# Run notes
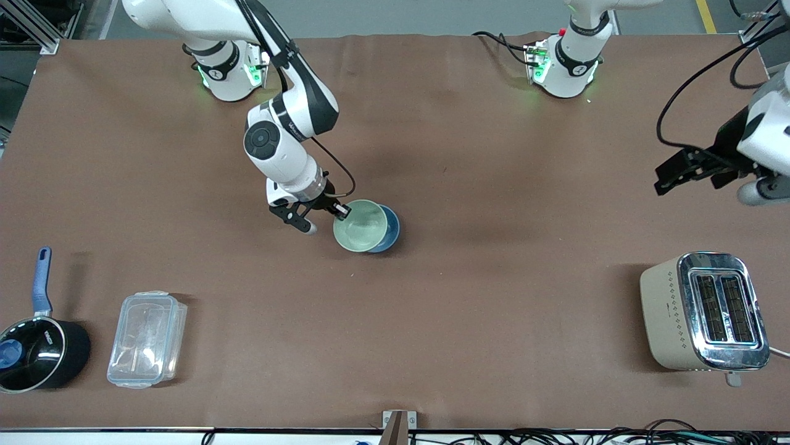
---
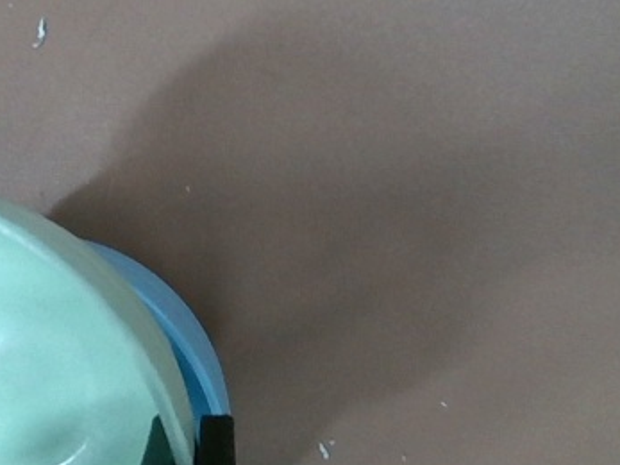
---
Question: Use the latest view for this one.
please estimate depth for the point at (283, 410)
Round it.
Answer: About 0.25 m

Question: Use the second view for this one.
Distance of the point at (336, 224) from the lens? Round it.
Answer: About 0.23 m

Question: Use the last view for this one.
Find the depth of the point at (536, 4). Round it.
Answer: About 0.21 m

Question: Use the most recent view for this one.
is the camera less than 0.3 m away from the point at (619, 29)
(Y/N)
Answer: Y

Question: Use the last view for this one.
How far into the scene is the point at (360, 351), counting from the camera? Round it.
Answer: About 0.24 m

